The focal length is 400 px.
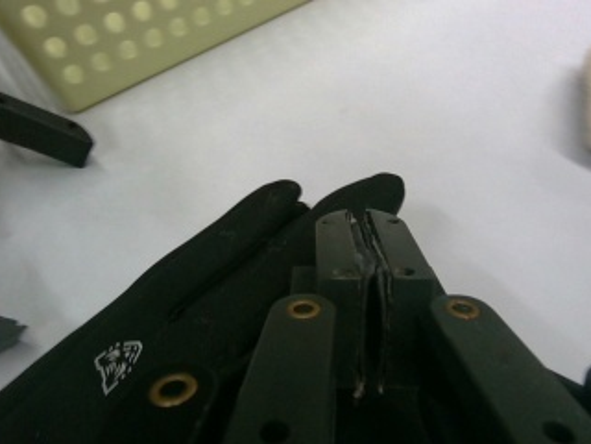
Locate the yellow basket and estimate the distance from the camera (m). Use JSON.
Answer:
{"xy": [154, 41], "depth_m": 0.225}

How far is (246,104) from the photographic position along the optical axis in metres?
0.220

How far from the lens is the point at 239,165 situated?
0.198 metres

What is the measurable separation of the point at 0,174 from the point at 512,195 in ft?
0.812

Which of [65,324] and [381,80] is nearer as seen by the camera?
[65,324]

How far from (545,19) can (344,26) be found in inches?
4.86

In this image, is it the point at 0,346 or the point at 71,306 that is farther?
the point at 71,306

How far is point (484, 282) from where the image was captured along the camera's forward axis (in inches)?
6.00

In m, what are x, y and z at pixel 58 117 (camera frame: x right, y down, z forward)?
(-0.109, -0.048, 0.191)

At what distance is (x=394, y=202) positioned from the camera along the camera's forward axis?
166mm

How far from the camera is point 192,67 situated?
0.241 m

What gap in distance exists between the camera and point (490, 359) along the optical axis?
0.057 metres

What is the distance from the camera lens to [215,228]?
16.3 cm

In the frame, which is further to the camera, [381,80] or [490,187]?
[381,80]

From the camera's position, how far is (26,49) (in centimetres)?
19.7

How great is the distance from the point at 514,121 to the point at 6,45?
0.310 m

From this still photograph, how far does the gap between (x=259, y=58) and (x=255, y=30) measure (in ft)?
0.092

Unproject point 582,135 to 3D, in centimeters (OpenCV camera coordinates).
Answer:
(13.9, -4.2, 18.5)
